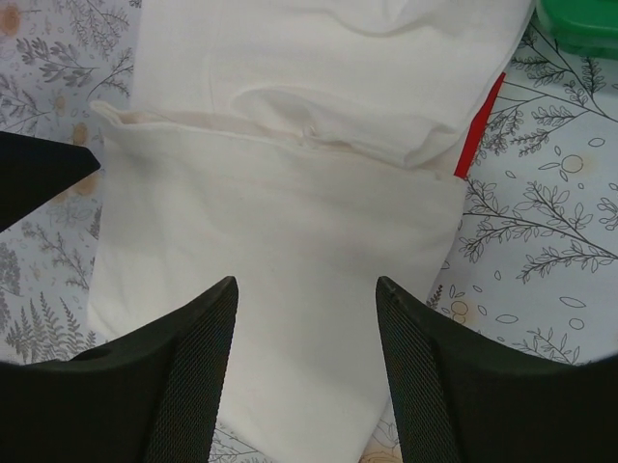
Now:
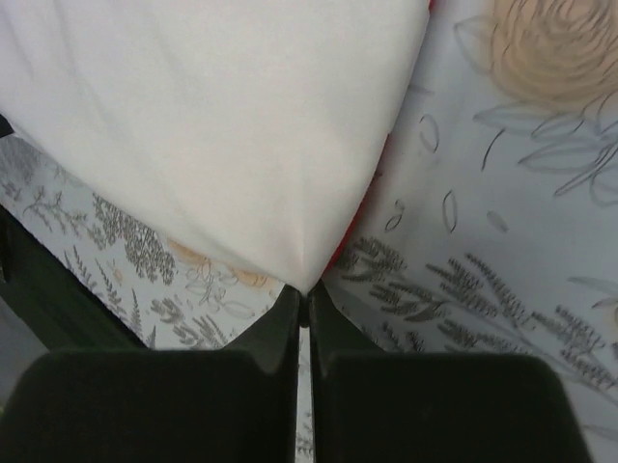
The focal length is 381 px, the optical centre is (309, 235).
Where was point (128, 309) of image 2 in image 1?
out of view
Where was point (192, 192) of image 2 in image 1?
out of view
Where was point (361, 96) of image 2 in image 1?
out of view
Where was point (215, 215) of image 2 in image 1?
out of view
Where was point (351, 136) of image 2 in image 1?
out of view
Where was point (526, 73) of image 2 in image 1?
out of view
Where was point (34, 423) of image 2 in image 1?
on the gripper
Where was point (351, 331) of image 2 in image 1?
on the gripper
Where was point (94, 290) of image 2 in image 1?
out of view
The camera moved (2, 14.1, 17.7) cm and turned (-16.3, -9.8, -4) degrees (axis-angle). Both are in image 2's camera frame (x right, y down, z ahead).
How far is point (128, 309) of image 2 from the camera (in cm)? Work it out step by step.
Same point in image 1: out of view, so can't triangulate
Estimated depth ≈ 25.6 cm
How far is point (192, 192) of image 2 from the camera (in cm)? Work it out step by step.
Same point in image 1: out of view, so can't triangulate
Estimated depth ≈ 15.9 cm
